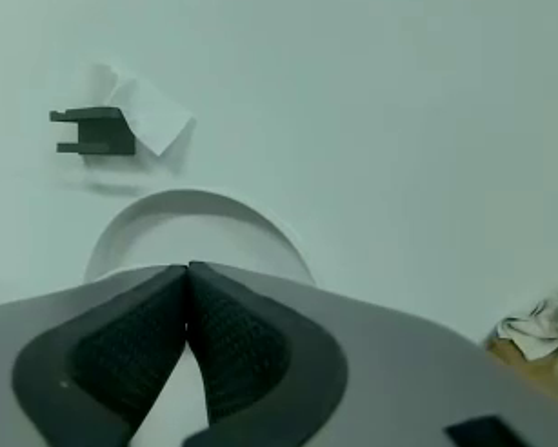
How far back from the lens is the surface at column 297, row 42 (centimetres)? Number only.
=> 41.7
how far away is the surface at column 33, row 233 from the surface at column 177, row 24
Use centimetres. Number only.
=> 69.0
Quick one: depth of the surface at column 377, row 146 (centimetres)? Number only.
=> 46.2
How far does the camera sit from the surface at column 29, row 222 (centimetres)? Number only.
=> 58.9
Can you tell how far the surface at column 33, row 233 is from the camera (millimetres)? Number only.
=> 597
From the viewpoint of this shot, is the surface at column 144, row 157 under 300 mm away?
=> No
